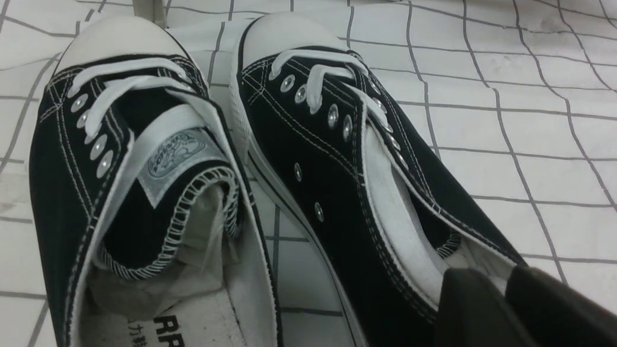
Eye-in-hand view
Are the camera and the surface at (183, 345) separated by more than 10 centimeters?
Yep
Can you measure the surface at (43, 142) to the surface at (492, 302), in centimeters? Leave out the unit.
20.4
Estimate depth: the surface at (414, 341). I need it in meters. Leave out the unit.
0.169
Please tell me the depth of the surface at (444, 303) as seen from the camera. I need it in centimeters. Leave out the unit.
11.5
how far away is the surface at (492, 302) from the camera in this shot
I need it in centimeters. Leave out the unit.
10.1
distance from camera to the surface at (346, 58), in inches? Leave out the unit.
11.1
